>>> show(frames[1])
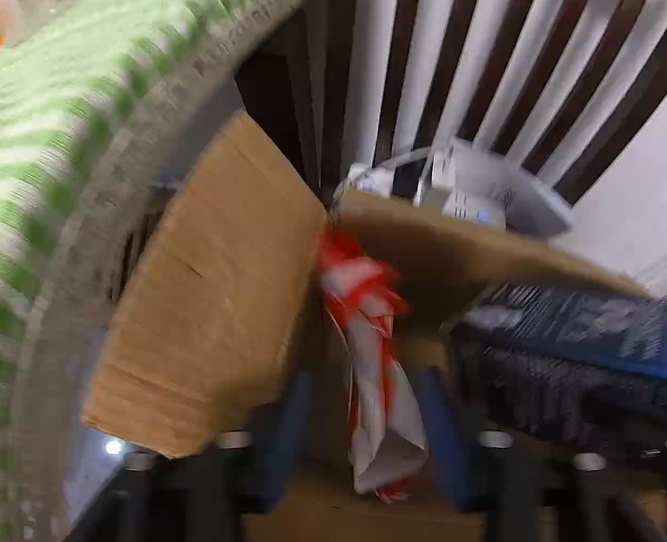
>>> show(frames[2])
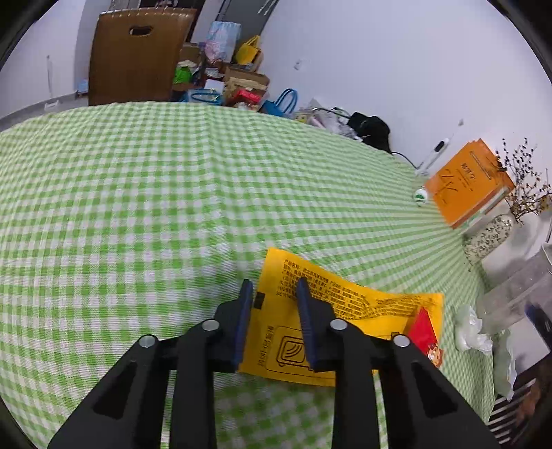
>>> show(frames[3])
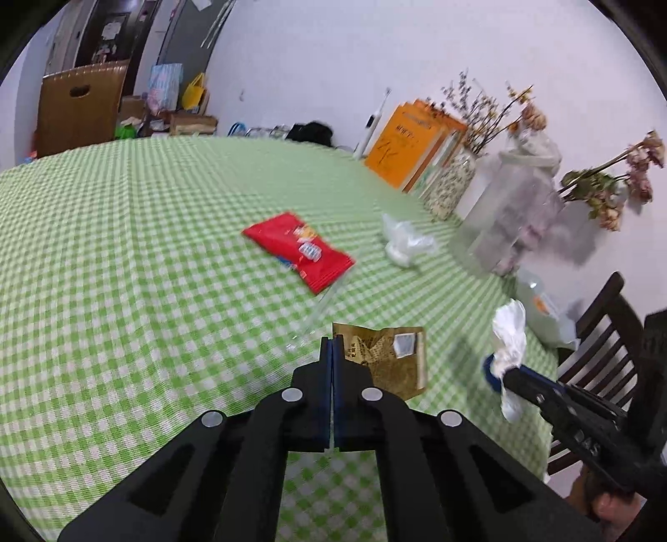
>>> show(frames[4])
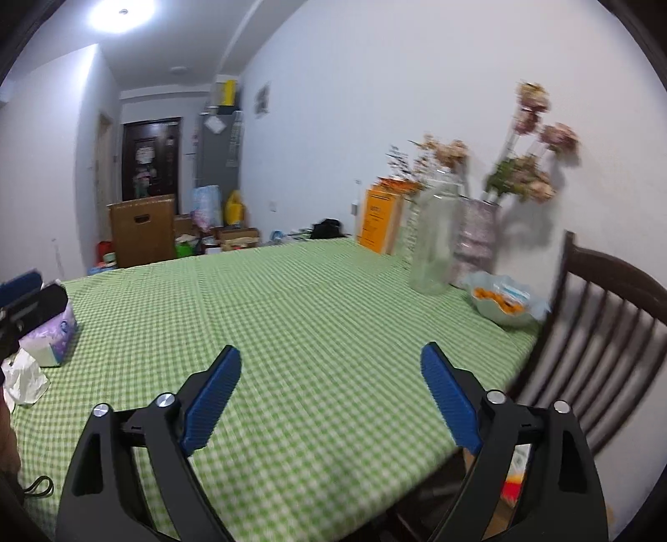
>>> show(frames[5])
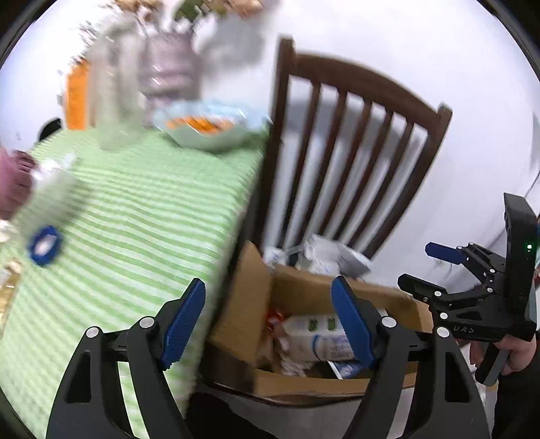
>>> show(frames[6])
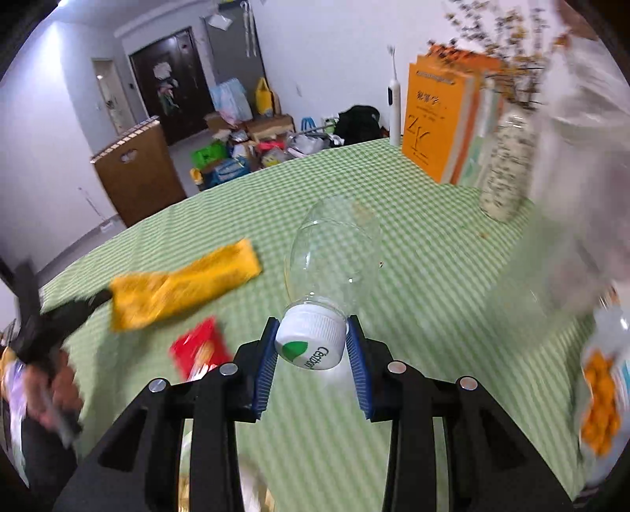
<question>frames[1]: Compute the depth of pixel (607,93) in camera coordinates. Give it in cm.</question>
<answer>Somewhere near 22.3 cm.</answer>
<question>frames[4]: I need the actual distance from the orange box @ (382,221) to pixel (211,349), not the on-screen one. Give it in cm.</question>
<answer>Roughly 67.3 cm.</answer>
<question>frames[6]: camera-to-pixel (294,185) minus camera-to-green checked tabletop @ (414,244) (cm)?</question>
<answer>The gap is 12.9 cm.</answer>
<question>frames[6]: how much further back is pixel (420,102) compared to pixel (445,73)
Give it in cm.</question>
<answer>Pixel (420,102) is 9.0 cm farther back.</answer>
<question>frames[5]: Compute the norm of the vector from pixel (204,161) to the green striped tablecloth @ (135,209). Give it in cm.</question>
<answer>Around 13.7 cm.</answer>
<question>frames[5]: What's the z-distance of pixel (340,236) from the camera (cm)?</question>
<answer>52.4 cm or so.</answer>
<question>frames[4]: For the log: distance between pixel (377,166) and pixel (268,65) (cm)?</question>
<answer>Just about 190.1 cm.</answer>
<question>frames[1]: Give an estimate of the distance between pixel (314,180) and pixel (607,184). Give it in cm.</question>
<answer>The distance is about 52.7 cm.</answer>
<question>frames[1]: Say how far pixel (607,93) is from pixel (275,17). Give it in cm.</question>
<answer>Best guess: 33.4 cm.</answer>
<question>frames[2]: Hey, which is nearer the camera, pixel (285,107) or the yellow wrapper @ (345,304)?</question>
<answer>The nearer one is the yellow wrapper @ (345,304).</answer>
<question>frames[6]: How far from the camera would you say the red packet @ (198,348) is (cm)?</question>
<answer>It's roughly 21.8 cm from the lens.</answer>
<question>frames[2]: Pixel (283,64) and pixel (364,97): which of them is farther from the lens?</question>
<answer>Pixel (283,64) sits farther back.</answer>
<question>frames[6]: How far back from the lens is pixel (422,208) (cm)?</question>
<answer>34.3 cm from the camera.</answer>
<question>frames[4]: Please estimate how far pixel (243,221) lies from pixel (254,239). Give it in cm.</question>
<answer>approx 61.4 cm</answer>
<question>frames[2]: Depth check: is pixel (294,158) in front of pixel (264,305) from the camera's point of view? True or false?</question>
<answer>False</answer>
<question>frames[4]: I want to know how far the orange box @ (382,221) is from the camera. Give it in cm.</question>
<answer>That's 84.3 cm.</answer>
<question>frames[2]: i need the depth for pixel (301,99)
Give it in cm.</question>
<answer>Around 117.4 cm.</answer>
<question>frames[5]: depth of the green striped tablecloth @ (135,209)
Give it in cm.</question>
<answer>The green striped tablecloth @ (135,209) sits about 20.8 cm away.</answer>
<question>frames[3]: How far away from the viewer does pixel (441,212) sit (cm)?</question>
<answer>It's roughly 56.2 cm from the lens.</answer>
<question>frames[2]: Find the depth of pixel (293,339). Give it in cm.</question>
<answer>11.0 cm, roughly.</answer>
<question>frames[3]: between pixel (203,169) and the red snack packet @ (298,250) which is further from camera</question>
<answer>That's pixel (203,169).</answer>
